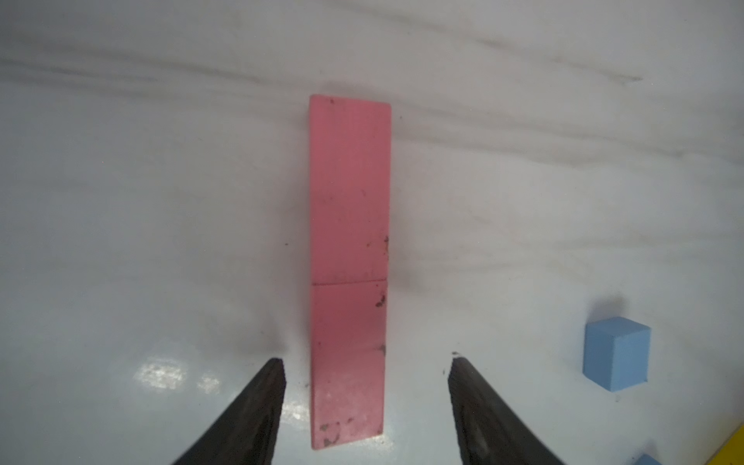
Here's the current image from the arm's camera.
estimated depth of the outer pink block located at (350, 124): 87 millimetres.
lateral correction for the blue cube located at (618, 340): Right.
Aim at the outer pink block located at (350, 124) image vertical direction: Up.
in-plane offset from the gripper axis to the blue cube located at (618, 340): Right 131 millimetres; down 23 millimetres.
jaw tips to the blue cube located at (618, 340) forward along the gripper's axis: 34 millimetres.
